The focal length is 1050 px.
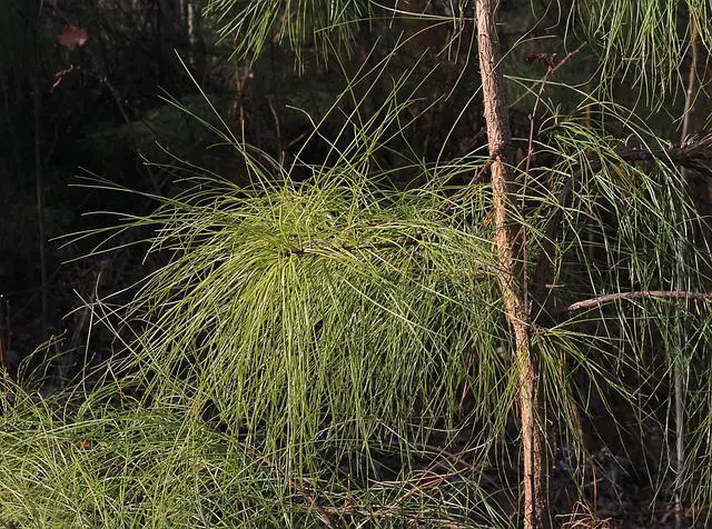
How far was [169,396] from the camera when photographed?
3.63 feet

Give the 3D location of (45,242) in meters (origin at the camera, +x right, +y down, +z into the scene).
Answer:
(-0.96, -0.07, 3.24)

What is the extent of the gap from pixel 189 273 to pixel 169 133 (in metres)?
2.34

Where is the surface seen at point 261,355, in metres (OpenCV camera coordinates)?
(-0.08, 0.08, 0.90)

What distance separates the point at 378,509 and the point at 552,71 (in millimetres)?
512

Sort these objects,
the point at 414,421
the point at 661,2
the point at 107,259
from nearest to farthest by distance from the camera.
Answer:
the point at 661,2, the point at 414,421, the point at 107,259

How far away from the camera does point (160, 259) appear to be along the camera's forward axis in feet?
10.9

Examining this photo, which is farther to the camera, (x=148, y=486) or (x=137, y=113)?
(x=137, y=113)

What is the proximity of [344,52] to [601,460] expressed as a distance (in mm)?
1477

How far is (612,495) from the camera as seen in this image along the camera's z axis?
327cm

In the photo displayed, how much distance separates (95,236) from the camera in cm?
369

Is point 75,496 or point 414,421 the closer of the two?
point 75,496

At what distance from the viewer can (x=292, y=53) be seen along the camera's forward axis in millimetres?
3303

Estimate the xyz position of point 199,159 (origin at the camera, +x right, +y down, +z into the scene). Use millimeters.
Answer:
(-465, -312, 3107)

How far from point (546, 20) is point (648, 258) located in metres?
2.02

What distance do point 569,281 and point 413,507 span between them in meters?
0.46

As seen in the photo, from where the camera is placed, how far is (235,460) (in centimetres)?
112

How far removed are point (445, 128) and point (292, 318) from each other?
2.49 meters

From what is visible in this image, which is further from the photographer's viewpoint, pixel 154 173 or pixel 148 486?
pixel 154 173

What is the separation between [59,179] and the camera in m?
3.56

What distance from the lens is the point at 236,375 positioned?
916mm

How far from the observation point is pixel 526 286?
39.0 inches

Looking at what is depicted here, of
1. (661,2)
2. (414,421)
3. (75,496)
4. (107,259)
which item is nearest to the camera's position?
(75,496)
